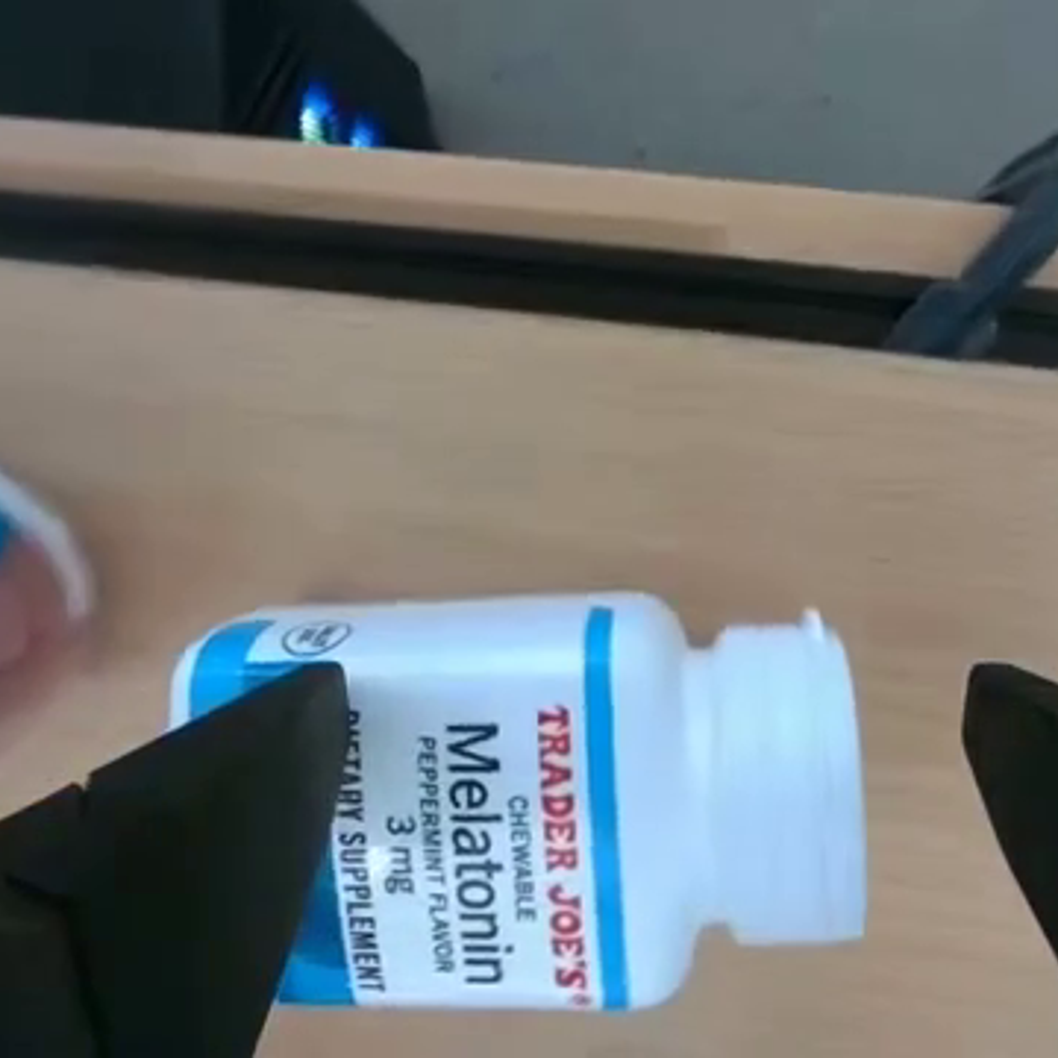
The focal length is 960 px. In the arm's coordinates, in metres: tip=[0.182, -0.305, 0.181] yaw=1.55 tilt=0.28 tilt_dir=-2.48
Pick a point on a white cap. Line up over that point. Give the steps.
White cap: at (777, 677)
Where the gripper would land: (674, 681)
Offset right in the image ≈ 0.013 m
Offset up in the image ≈ 0.000 m
Image right, in the arm's axes = (cos(yaw), sin(yaw)) = (cos(1.55), sin(1.55)) = (0.021, 1.000)
Image up, in the arm's axes = (-sin(yaw), cos(yaw)) = (-1.000, 0.021)
Move = offset right × image right + offset up × image up = 0.013 × (0.021, 1.000) + 0.000 × (-1.000, 0.021) = (0.000, 0.013) m
Target = tip + move = (0.182, -0.305) + (0.000, 0.013) = (0.182, -0.292) m
Length of the move = √(0.000² + 0.013²) = 0.013 m
Lined up before moving (within 0.02 m)? 0.013 < 0.02, so yes
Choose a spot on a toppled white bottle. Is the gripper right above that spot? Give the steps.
Toppled white bottle: at (601, 803)
Where the gripper would land: (674, 681)
Offset right in the image ≈ -0.008 m
Offset up in the image ≈ -0.013 m
Image right, in the arm's axes = (cos(yaw), sin(yaw)) = (cos(1.55), sin(1.55)) = (0.021, 1.000)
Image up, in the arm's axes = (-sin(yaw), cos(yaw)) = (-1.000, 0.021)
Move = offset right × image right + offset up × image up = -0.008 × (0.021, 1.000) + (-0.013) × (-1.000, 0.021) = (0.013, -0.008) m
Target = tip + move = (0.182, -0.305) + (0.013, -0.008) = (0.195, -0.313) m
Length of the move = √(0.013² + (-0.008)²) = 0.015 m
Lined up (within 0.02 m)? 0.015 < 0.02, so yes
